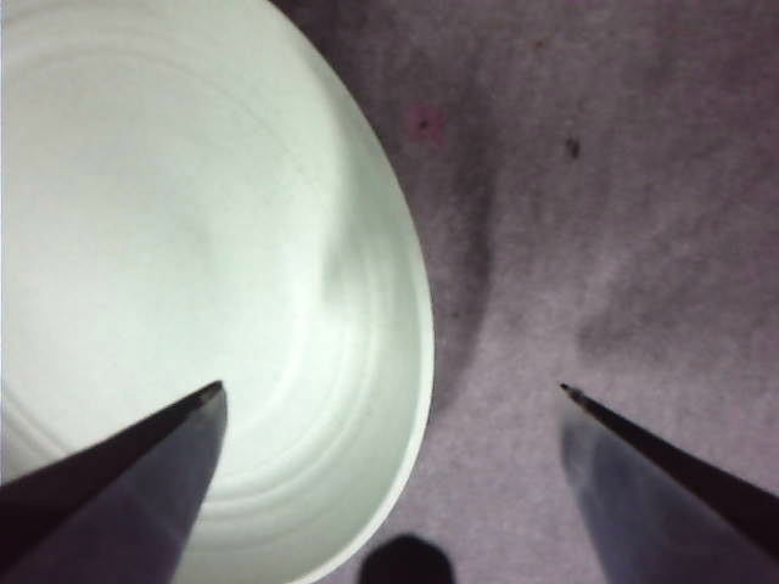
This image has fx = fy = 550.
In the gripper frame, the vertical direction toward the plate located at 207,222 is up.
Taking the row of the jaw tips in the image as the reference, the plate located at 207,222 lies above it.
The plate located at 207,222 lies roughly 8.0 centimeters from the fingertips.
